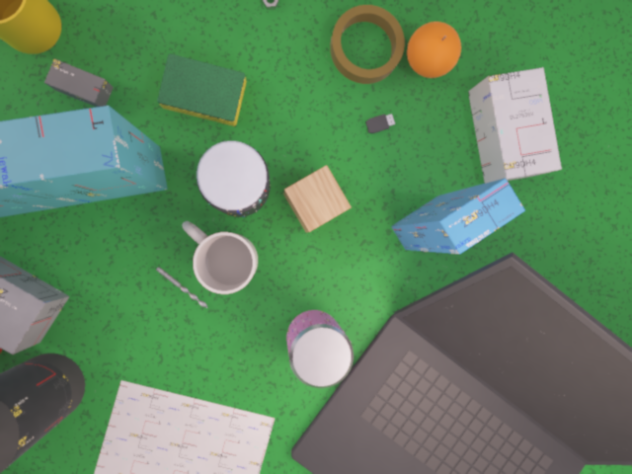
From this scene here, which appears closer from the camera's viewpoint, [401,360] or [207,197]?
[207,197]

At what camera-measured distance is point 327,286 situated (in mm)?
629

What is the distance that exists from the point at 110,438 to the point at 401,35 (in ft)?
2.182

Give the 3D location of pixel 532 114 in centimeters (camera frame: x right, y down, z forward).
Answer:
(28.2, -16.0, 59.2)

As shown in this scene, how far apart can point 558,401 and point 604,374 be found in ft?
0.319

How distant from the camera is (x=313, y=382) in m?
0.516

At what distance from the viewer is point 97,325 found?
60.1 cm

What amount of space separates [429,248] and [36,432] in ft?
1.545

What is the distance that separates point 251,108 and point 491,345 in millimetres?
438

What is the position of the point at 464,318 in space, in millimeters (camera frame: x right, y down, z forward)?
(179, 98, 549)

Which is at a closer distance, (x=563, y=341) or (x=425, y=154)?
(x=563, y=341)

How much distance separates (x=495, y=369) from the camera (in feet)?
1.948

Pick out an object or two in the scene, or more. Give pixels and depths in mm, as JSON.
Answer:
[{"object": "sponge", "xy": [201, 90], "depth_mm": 587}, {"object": "box", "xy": [459, 218], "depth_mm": 451}, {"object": "plug", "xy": [379, 123], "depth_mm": 629}, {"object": "can", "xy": [319, 350], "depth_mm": 517}]

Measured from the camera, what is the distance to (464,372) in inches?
24.93

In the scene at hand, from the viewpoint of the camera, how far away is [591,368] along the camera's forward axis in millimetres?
500

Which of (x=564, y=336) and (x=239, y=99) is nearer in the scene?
(x=564, y=336)

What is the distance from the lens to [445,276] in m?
0.644

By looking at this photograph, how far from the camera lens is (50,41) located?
589mm
